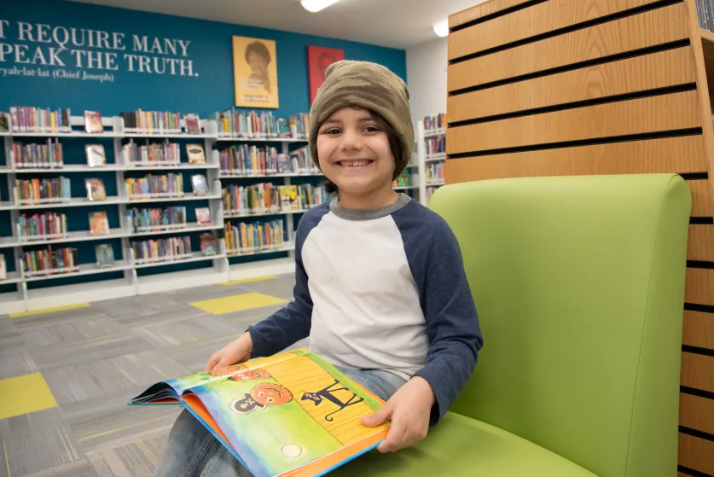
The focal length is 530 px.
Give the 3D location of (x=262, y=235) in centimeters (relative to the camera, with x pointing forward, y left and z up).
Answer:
(648, 115, 3)

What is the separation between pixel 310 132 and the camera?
41.6 inches

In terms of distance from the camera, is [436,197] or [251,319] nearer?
[436,197]

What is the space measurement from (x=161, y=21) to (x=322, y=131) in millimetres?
5926

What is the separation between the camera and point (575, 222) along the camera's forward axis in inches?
37.0

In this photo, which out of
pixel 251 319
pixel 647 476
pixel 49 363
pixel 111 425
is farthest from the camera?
pixel 251 319

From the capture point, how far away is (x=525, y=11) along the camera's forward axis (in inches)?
49.6

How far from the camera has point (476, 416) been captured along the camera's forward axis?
109 centimetres

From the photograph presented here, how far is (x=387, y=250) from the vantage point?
0.98 metres

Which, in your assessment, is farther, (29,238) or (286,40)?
(286,40)

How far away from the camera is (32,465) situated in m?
2.03

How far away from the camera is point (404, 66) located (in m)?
8.15

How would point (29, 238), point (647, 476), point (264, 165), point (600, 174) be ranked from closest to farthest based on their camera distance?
1. point (647, 476)
2. point (600, 174)
3. point (29, 238)
4. point (264, 165)

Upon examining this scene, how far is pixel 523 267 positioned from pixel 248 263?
19.3ft

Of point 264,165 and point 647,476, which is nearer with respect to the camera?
point 647,476

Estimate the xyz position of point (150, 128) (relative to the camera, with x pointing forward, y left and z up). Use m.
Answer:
(5.61, 2.17, 1.16)

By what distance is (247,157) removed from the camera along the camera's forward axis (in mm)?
6280

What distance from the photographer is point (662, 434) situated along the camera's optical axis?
91 cm

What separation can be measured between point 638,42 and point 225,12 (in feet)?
19.3

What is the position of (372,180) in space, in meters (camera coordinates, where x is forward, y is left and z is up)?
(0.99, -0.03, 0.11)

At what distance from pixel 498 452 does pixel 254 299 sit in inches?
164

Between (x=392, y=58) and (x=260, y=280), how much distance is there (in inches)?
162

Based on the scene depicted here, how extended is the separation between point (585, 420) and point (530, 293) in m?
0.24
